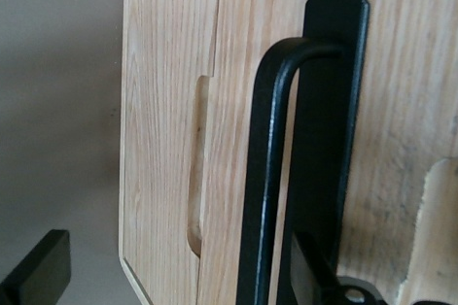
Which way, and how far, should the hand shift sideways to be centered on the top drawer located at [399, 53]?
Right: 8 cm
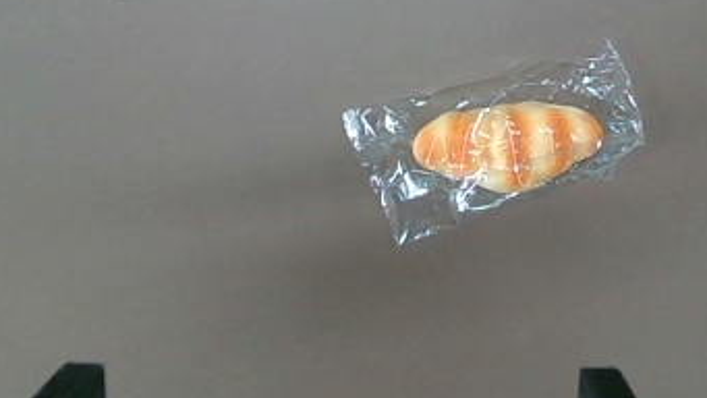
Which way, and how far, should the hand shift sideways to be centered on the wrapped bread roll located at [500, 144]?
Right: 9 cm
